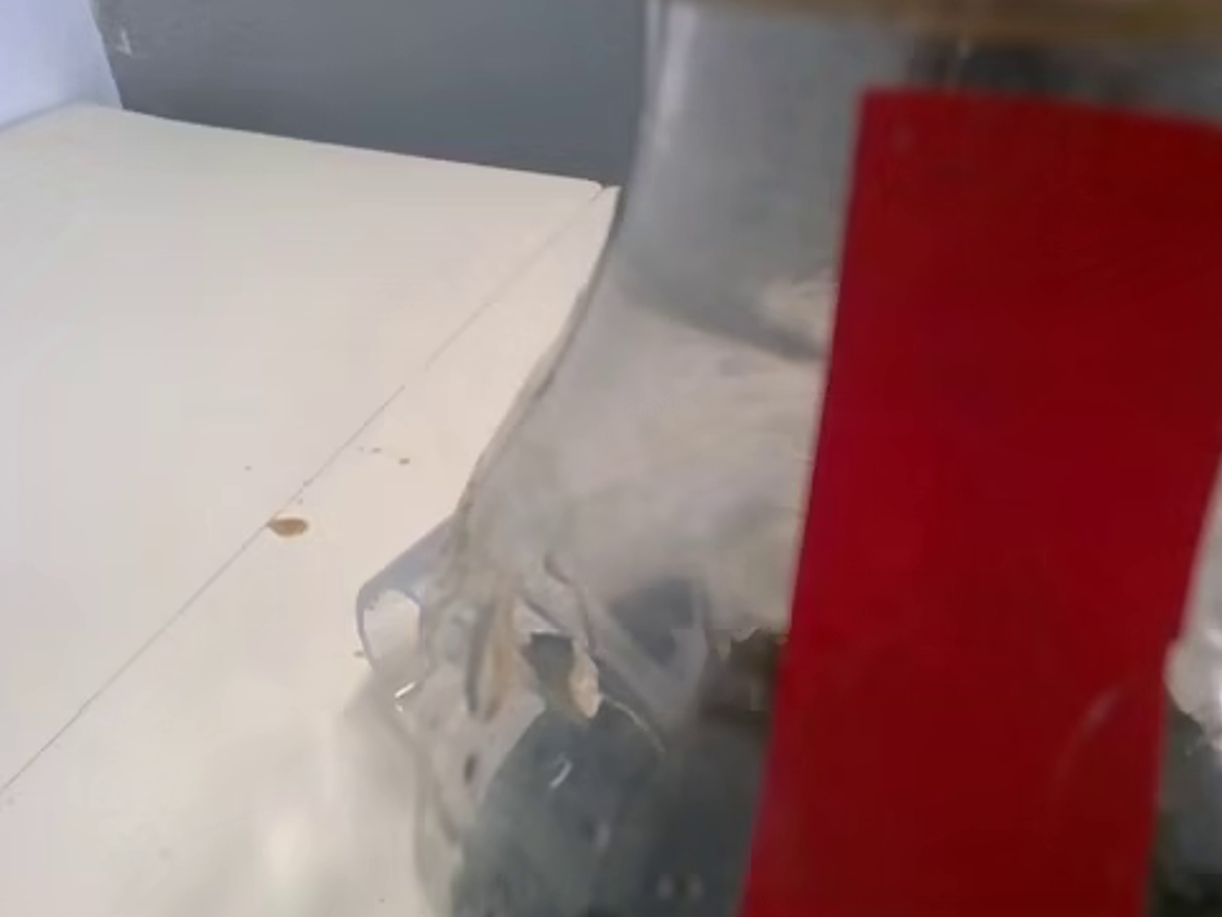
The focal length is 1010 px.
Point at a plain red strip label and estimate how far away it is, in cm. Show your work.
Pixel: (1060, 266)
Edges: (796, 595), (1163, 653)
Apparent size = sqrt((1163 - 796)**2 + (653 - 595)**2) = 372 px
Physical size ~ 2.6 cm
Depth = focal length * physical size / apparent size = 1010 * 2.6 / 372 = 7.1 cm
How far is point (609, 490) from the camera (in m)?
0.174
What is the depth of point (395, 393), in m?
0.421
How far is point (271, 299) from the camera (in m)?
0.483
